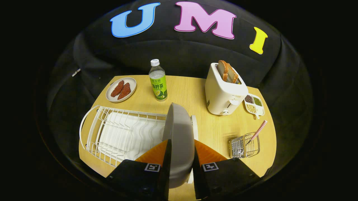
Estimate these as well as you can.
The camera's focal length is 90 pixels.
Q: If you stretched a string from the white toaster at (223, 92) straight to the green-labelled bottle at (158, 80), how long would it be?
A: 9.0 in
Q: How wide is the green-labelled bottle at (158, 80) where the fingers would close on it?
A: 2.3 in
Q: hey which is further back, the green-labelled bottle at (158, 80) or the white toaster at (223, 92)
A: the green-labelled bottle
